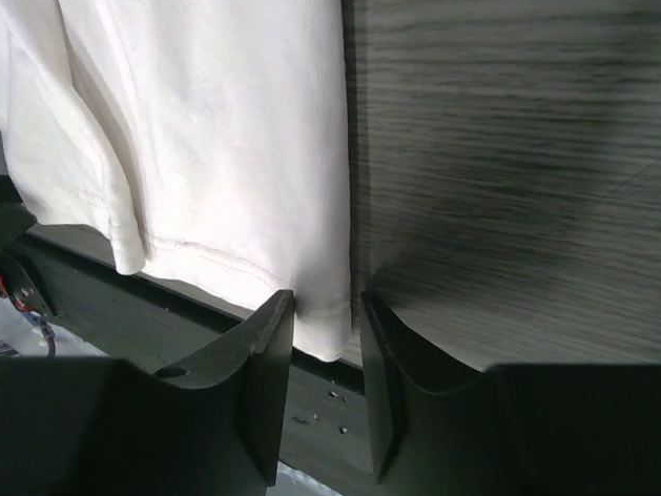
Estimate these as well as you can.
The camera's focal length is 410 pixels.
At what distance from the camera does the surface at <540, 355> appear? That's 122 mm.
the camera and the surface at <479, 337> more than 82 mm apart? Yes
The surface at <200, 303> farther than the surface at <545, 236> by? 127 mm farther.
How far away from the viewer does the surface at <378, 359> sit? Approximately 88 mm.
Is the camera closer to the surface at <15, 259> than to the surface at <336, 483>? No
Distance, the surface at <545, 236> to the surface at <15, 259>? ~412 mm
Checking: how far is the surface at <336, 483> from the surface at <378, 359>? Roughly 206 mm in a straight line.
